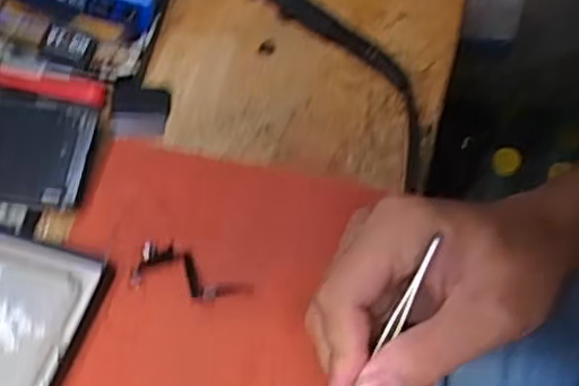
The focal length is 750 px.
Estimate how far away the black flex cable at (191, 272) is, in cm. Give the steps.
Edges: (139, 257), (250, 292)
Physical size ≈ 6.7 cm
Apparent size = √((250 − 139)² + (292 − 257)²) = 116 px
Distance = focal length × physical size ÷ apparent size = 750 × 6.7 ÷ 116 = 43.3 cm
